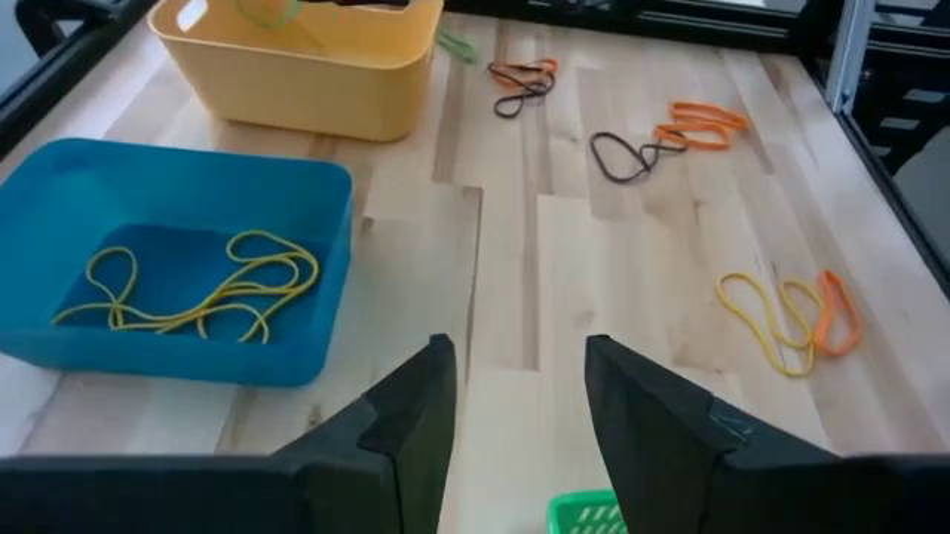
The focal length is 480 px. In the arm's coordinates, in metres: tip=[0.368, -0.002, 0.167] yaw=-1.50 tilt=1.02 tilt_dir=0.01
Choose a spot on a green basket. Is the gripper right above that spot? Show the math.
Green basket: at (582, 511)
Where the gripper would land: (466, 519)
Error right in the image ≈ 0.048 m
Error up in the image ≈ -0.005 m
Image right, in the arm's axes = (cos(yaw), sin(yaw)) = (cos(-1.50), sin(-1.50)) = (0.071, -0.997)
Image up, in the arm's axes = (-sin(yaw), cos(yaw)) = (0.997, 0.071)
Move = error right × image right + error up × image up = 0.048 × (0.071, -0.997) + (-0.005) × (0.997, 0.071) = (-0.002, -0.048) m
Goal = tip + move = (0.368, -0.002) + (-0.002, -0.048) = (0.366, -0.050) m
Distance to move = √((-0.002)² + (-0.048)²) = 0.048 m
Lined up (within 0.02 m)? 0.048 ≥ 0.02, so no
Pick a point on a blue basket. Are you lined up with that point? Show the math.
Blue basket: at (94, 195)
Where the gripper would land: (466, 519)
Error right in the image ≈ -0.246 m
Error up in the image ≈ 0.176 m
Image right, in the arm's axes = (cos(yaw), sin(yaw)) = (cos(-1.50), sin(-1.50)) = (0.071, -0.997)
Image up, in the arm's axes = (-sin(yaw), cos(yaw)) = (0.997, 0.071)
Move = error right × image right + error up × image up = -0.246 × (0.071, -0.997) + 0.176 × (0.997, 0.071) = (0.158, 0.258) m
Goal = tip + move = (0.368, -0.002) + (0.158, 0.258) = (0.526, 0.256) m
Distance to move = √(0.158² + 0.258²) = 0.303 m
Lined up (within 0.02 m)? 0.303 ≥ 0.02, so no
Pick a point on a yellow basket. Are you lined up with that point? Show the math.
Yellow basket: at (324, 74)
Where the gripper would land: (466, 519)
Error right in the image ≈ -0.113 m
Error up in the image ≈ 0.272 m
Image right, in the arm's axes = (cos(yaw), sin(yaw)) = (cos(-1.50), sin(-1.50)) = (0.071, -0.997)
Image up, in the arm's axes = (-sin(yaw), cos(yaw)) = (0.997, 0.071)
Move = error right × image right + error up × image up = -0.113 × (0.071, -0.997) + 0.272 × (0.997, 0.071) = (0.263, 0.132) m
Goal = tip + move = (0.368, -0.002) + (0.263, 0.132) = (0.631, 0.130) m
Distance to move = √(0.263² + 0.132²) = 0.294 m
Lined up (within 0.02 m)? 0.294 ≥ 0.02, so no
